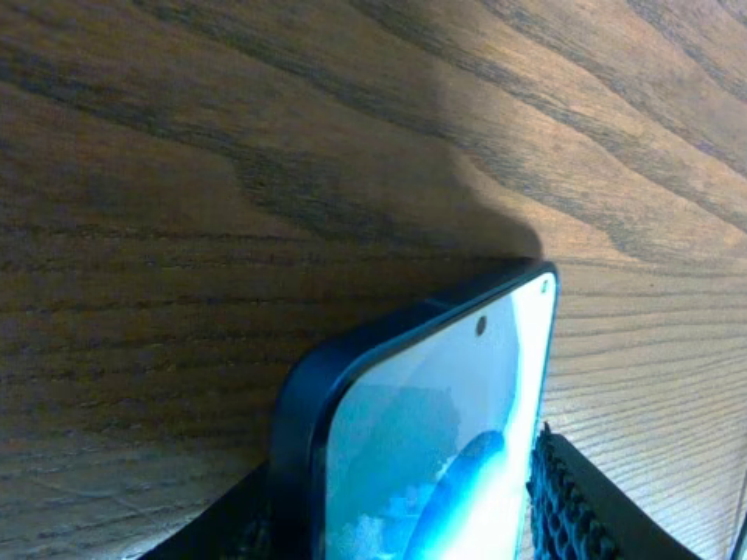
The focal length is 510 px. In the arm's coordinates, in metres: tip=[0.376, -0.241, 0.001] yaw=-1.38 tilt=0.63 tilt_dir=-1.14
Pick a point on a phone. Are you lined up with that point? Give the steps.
Phone: at (405, 419)
Going straight down, the gripper lands at: (423, 459)
Offset right in the image ≈ -0.011 m
Offset up in the image ≈ 0.018 m
Image right, in the arm's axes = (cos(yaw), sin(yaw)) = (cos(-1.38), sin(-1.38)) = (0.190, -0.982)
Image up, in the arm's axes = (-sin(yaw), cos(yaw)) = (0.982, 0.190)
Move = offset right × image right + offset up × image up = -0.011 × (0.190, -0.982) + 0.018 × (0.982, 0.190) = (0.016, 0.014) m
Target = tip + move = (0.376, -0.241) + (0.016, 0.014) = (0.392, -0.227) m
Length of the move = √(0.016² + 0.014²) = 0.021 m
Lined up (within 0.02 m)? 0.021 ≥ 0.02, so no
